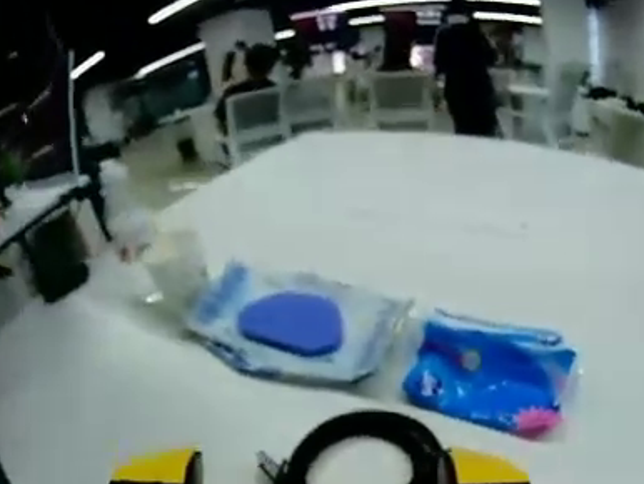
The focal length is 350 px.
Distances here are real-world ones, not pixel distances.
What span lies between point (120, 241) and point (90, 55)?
202.45 inches

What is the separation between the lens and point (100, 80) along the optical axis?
3.776m

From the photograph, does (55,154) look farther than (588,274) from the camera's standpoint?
Yes

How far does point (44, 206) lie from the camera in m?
0.457

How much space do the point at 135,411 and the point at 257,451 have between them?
0.415 ft

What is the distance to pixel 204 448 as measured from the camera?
0.221 metres

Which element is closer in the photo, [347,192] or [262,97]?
[347,192]

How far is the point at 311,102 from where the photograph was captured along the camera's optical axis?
9.539ft

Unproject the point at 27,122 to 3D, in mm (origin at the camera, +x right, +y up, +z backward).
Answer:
(-688, 324, -595)

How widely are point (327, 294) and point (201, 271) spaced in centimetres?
13.3

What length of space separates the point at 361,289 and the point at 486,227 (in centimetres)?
23.0

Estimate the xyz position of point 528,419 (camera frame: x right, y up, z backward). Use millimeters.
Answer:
(148, -118, -195)

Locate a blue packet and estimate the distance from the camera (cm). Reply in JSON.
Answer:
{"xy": [493, 376], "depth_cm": 23.4}

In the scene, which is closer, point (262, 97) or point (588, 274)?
point (588, 274)

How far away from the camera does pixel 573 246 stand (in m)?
0.391

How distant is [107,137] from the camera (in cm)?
395.2

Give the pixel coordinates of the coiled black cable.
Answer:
(362, 481)

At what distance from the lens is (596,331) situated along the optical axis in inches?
10.22

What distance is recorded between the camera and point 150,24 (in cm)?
375.6
